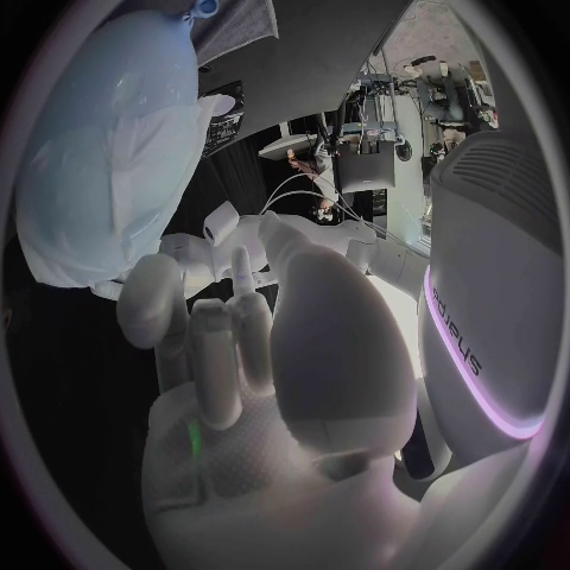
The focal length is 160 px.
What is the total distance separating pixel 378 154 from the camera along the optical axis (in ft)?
3.27

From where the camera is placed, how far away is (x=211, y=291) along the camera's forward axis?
1.06 meters

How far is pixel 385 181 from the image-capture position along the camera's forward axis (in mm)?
1056

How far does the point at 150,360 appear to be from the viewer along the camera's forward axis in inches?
19.91

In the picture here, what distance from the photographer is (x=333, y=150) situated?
60.8cm

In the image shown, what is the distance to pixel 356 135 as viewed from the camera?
99.1cm

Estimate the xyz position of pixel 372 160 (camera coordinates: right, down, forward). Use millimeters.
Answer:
(747, -805, 1029)

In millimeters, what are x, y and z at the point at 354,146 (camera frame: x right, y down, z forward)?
(601, -896, 1035)

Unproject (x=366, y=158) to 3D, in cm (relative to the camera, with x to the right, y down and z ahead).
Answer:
(69.8, -81.9, 103.8)

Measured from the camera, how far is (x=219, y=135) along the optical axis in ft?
1.28

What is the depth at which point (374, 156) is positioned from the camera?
3.305 ft

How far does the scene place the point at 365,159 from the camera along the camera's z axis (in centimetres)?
104.5
